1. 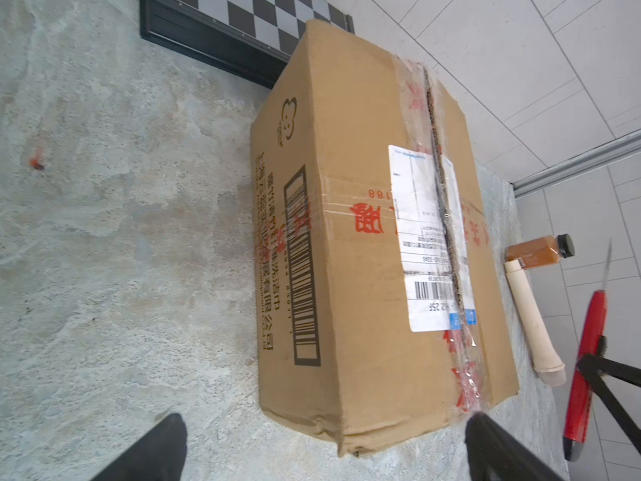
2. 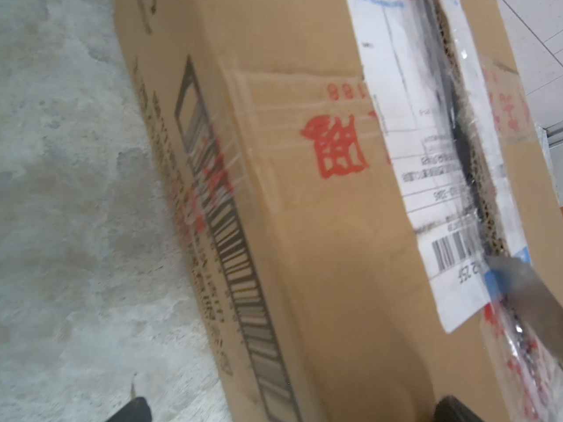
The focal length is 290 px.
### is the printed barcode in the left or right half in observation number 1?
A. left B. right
B

